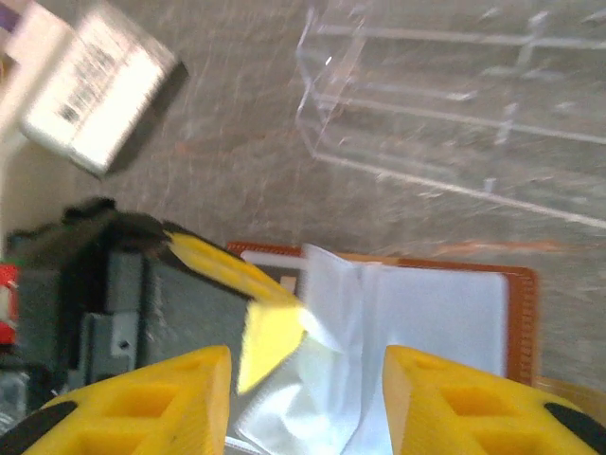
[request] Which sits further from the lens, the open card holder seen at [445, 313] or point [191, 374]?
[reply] the open card holder seen at [445, 313]
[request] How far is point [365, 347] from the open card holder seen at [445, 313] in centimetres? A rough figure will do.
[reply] 4 centimetres
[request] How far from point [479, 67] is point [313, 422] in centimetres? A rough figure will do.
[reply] 19 centimetres
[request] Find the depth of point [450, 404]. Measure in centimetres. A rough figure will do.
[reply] 7 centimetres
